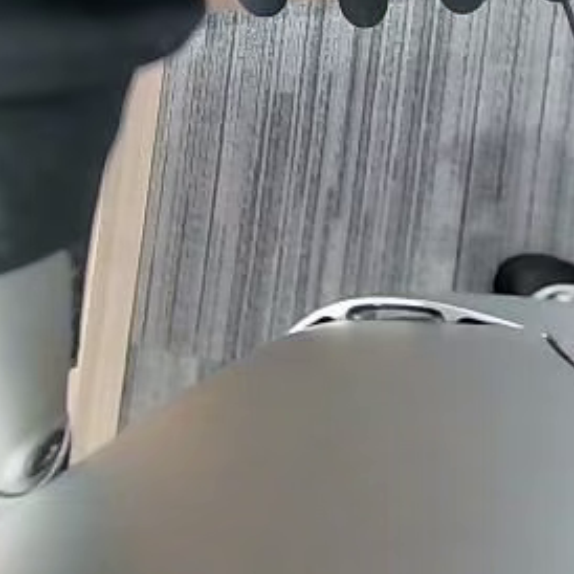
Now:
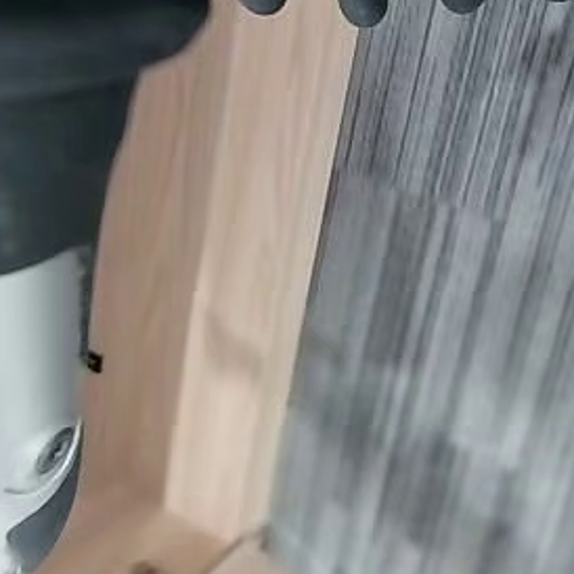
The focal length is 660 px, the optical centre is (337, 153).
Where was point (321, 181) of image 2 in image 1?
[124, 357]
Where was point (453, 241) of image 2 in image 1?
hidden
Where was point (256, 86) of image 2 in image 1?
hidden
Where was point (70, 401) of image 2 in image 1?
on the gripper
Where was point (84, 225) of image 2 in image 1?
on the gripper
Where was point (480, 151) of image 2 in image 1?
[281, 307]
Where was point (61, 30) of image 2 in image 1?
on the gripper
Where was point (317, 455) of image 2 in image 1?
out of view
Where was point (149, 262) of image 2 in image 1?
out of view
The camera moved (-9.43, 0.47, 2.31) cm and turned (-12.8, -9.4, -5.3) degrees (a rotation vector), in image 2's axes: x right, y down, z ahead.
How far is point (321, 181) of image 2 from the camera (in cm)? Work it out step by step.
Match in image 1: (124, 357)
Lens distortion: small
Corrected for the turn = (124, 357) rotated by (12.8, 9.4, 5.3) degrees = (235, 185)
Disparity in x = 235 - 321 = -86 px
Pixels from centre = 235 - 337 = -102 px
Depth = (focal length * move right - pixels from centre * move ahead) / disparity = (660 * (-9.43) - (-102) * 2.31) / (-86) = (-6223.8 - (-235.62)) / (-86) = -5988.18 / (-86) = 69.6 cm
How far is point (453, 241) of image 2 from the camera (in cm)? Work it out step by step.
Match in image 1: hidden, so can't triangulate
Depth by eye ~ 67.6 cm
